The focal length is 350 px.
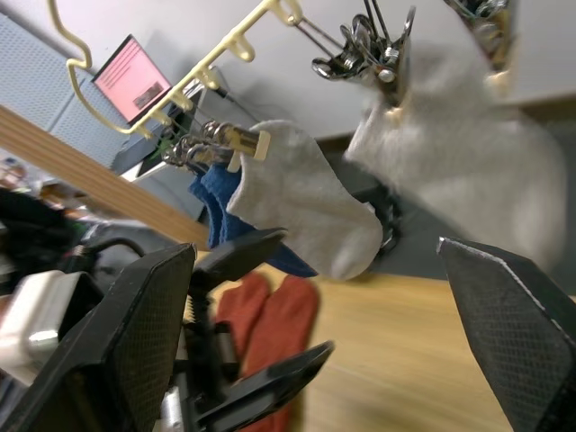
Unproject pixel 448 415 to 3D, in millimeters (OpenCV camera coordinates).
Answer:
(124, 157, 269)

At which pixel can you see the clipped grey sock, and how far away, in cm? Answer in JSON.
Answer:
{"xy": [306, 208], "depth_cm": 31.0}

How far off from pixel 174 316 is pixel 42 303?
0.344ft

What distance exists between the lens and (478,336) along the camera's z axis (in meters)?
0.083

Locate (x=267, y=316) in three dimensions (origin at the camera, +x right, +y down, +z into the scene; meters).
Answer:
(-0.025, 0.128, 0.434)

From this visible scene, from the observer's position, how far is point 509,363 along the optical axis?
0.071 m

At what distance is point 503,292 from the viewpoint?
74mm

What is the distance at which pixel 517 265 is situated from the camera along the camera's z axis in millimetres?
74

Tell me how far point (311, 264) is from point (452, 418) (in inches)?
6.62

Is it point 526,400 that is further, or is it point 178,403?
point 178,403

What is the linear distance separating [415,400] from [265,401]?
17.4 cm

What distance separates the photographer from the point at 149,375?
71 mm

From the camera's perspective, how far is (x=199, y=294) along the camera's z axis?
201mm

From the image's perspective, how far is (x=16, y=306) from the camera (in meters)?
0.154

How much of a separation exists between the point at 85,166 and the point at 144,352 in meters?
0.546

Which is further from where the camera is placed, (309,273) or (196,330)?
(309,273)

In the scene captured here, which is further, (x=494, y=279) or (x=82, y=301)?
(x=82, y=301)

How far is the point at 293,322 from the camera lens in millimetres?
401
